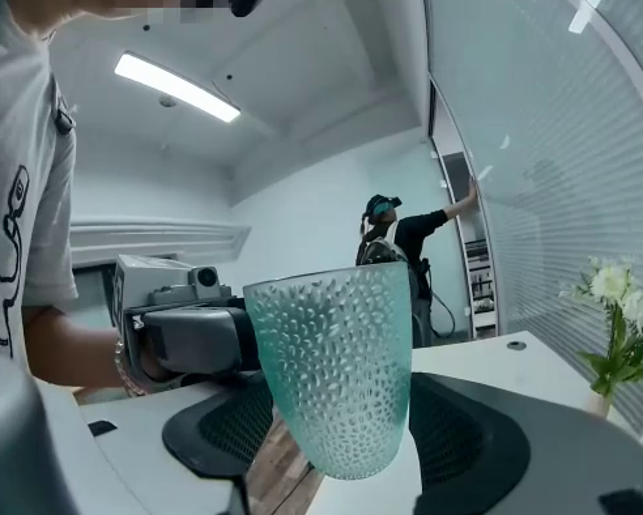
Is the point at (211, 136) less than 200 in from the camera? Yes
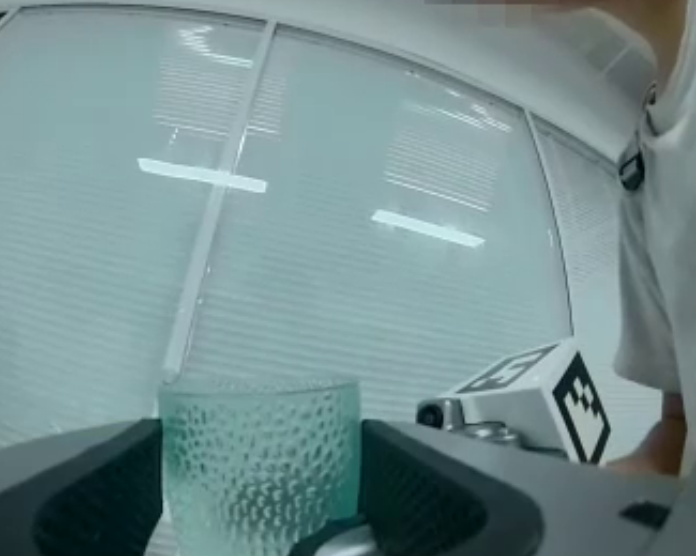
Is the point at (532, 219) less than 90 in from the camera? Yes
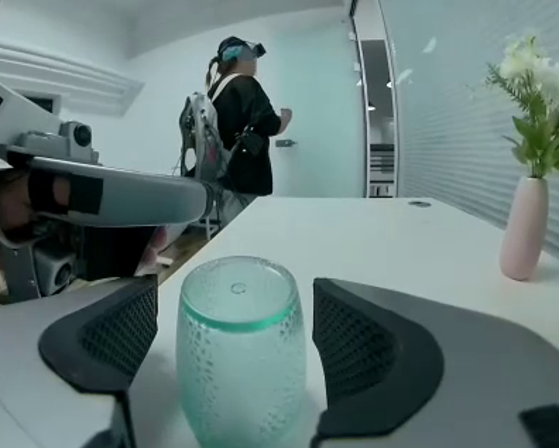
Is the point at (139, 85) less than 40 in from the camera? No
